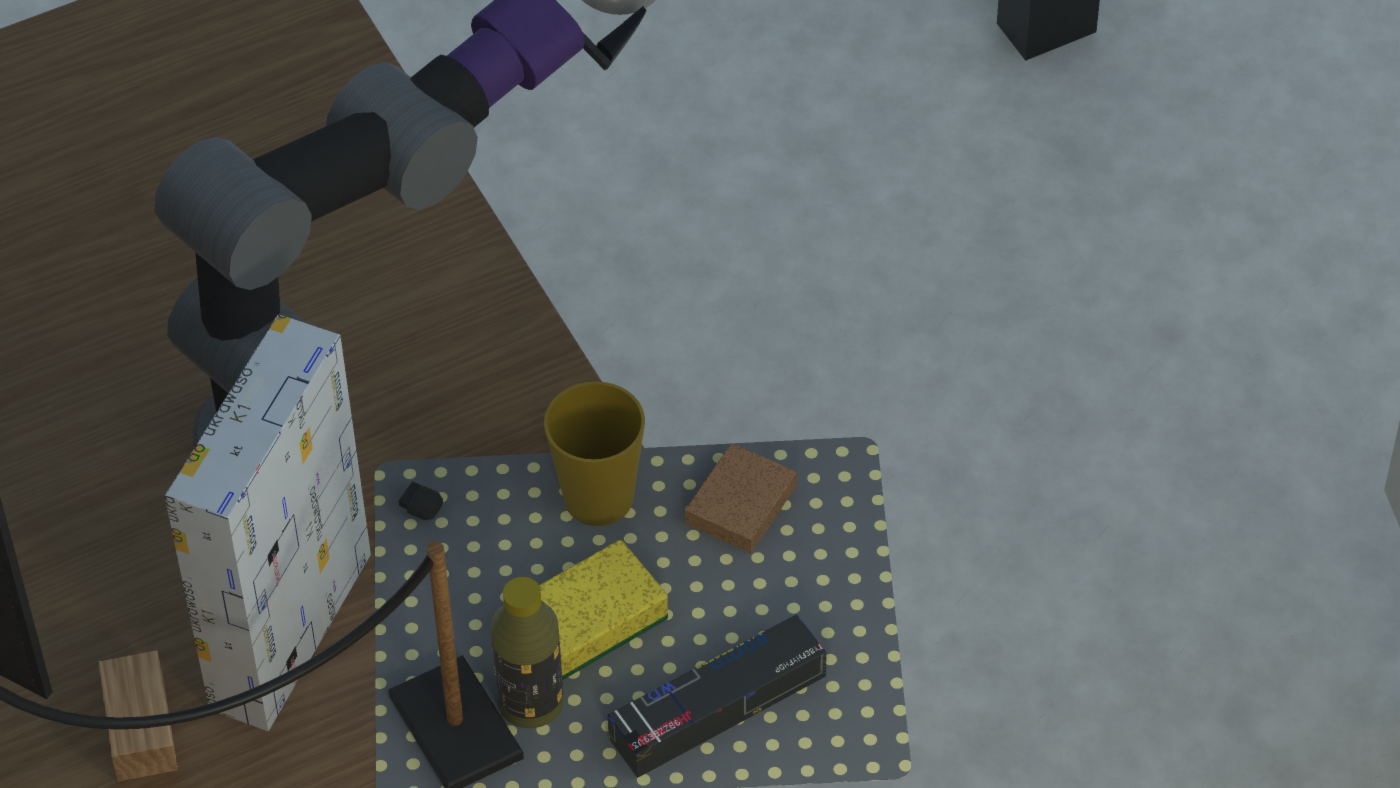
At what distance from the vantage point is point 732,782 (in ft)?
10.16

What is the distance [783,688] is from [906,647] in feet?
3.67

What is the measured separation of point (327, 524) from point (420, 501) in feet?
0.51

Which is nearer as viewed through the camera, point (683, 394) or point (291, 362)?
point (291, 362)

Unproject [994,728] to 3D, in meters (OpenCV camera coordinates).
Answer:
(0.322, 0.366, 4.172)

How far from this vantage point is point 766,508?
323.7 cm

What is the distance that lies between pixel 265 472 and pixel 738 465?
0.49 m

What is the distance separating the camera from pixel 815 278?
4.56m

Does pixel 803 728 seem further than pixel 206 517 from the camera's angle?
Yes

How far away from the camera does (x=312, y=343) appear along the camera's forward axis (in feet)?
9.82

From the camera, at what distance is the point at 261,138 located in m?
3.53

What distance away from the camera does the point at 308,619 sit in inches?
123.60

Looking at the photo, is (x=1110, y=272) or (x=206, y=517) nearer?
(x=206, y=517)

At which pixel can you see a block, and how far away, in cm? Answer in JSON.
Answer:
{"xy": [137, 697], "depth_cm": 310.8}

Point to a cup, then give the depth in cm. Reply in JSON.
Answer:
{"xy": [596, 449], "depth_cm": 326.6}

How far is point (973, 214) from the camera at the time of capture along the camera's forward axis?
461.7cm

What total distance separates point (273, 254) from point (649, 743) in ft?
1.63

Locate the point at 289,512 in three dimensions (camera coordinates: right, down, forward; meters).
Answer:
(-0.325, 0.094, 3.017)

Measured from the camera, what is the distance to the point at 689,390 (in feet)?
14.63
